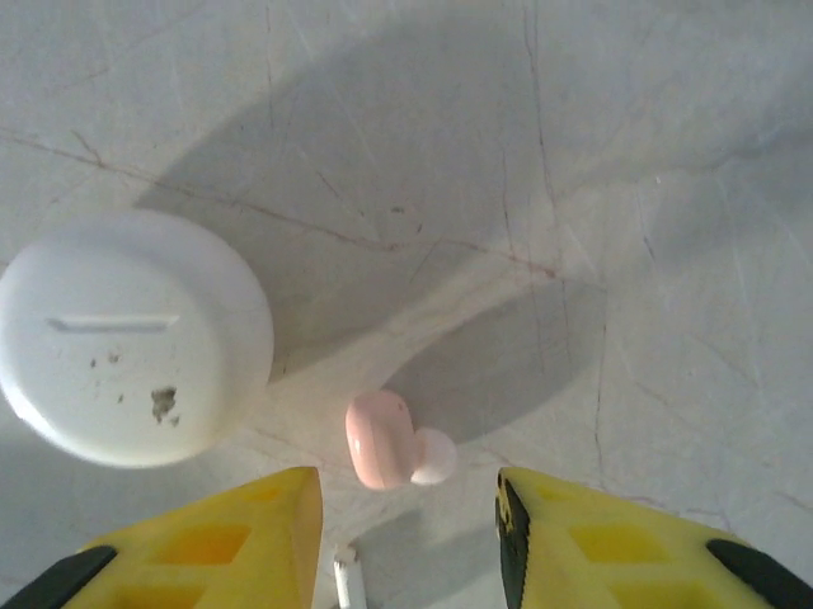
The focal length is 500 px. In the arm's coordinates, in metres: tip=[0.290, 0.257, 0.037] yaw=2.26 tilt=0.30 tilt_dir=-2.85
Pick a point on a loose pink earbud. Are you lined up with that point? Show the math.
Loose pink earbud: at (381, 440)
Going straight down, the gripper lands at: (397, 446)
Offset right in the image: about -0.004 m
Offset up in the image: about 0.002 m
Image right, in the arm's axes = (cos(yaw), sin(yaw)) = (cos(2.26), sin(2.26)) = (-0.636, 0.772)
Image up, in the arm's axes = (-sin(yaw), cos(yaw)) = (-0.772, -0.636)
Move = offset right * image right + offset up * image up = -0.004 * (-0.636, 0.772) + 0.002 * (-0.772, -0.636) = (0.001, -0.004) m
Target = tip + move = (0.290, 0.257) + (0.001, -0.004) = (0.291, 0.253) m
Distance to move = sqrt(0.001^2 + (-0.004)^2) = 0.004 m
Lined up (within 0.02 m)? 0.004 < 0.02, so yes
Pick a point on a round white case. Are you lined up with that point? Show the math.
Round white case: at (134, 336)
Going straight down, the gripper lands at: (397, 446)
Offset right in the image: about -0.046 m
Offset up in the image: about 0.032 m
Image right, in the arm's axes = (cos(yaw), sin(yaw)) = (cos(2.26), sin(2.26)) = (-0.636, 0.772)
Image up, in the arm's axes = (-sin(yaw), cos(yaw)) = (-0.772, -0.636)
Move = offset right * image right + offset up * image up = -0.046 * (-0.636, 0.772) + 0.032 * (-0.772, -0.636) = (0.005, -0.056) m
Target = tip + move = (0.290, 0.257) + (0.005, -0.056) = (0.295, 0.201) m
Distance to move = sqrt(0.005^2 + (-0.056)^2) = 0.056 m
Lined up (within 0.02 m)? 0.056 >= 0.02, so no
